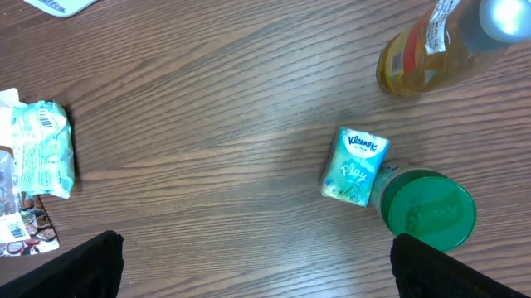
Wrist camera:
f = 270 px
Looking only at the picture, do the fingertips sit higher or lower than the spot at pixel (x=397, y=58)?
The fingertips are lower in the picture.
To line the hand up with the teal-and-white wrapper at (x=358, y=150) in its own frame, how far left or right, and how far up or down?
Shift 93 millimetres right and 41 millimetres down.
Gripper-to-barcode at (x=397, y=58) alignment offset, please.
It needs 111 millimetres right and 47 millimetres up.
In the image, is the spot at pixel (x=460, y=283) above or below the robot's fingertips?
The spot at pixel (x=460, y=283) appears below the robot's fingertips in the image.
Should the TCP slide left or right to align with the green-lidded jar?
It's right for the green-lidded jar.
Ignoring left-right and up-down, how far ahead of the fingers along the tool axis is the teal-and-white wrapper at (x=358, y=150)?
That'd be 169 millimetres.
